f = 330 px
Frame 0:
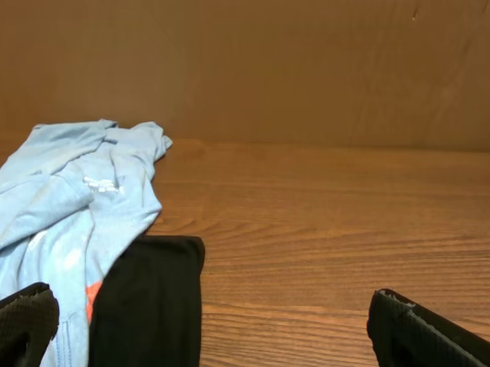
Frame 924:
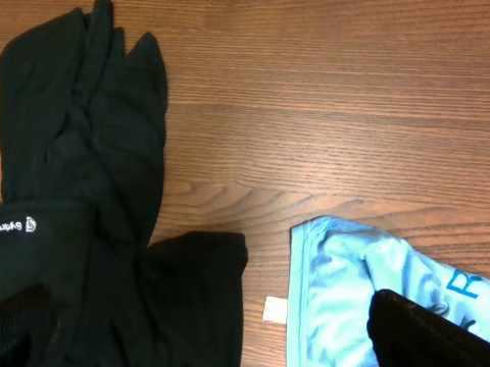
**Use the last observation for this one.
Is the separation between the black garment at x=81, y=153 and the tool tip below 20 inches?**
yes

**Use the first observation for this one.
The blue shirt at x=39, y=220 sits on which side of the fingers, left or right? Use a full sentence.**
The side of the gripper that the blue shirt at x=39, y=220 is on is the left.

